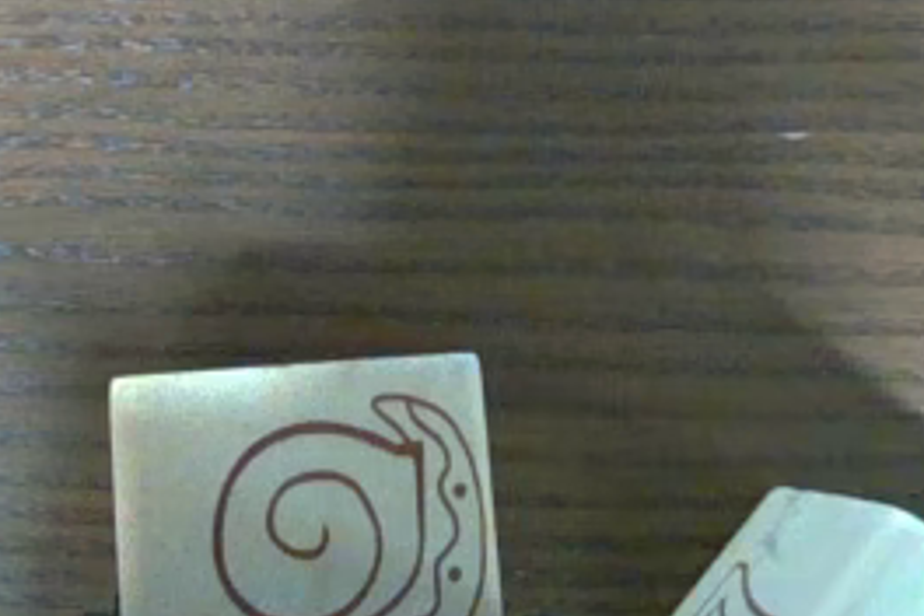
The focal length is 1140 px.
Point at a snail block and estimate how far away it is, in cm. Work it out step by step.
Position in the image: (309, 540)
Edge pixels: (120, 579), (493, 547)
Span in the image = sqrt((493 - 120)^2 + (579 - 547)^2) = 374 px
Real span: about 2.9 cm
Distance from the camera = focal length * real span / span in the image = 1140 * 2.9 / 374 = 8.8 cm
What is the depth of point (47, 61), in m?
0.125
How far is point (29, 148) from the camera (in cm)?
12.4
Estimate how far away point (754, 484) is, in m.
0.119
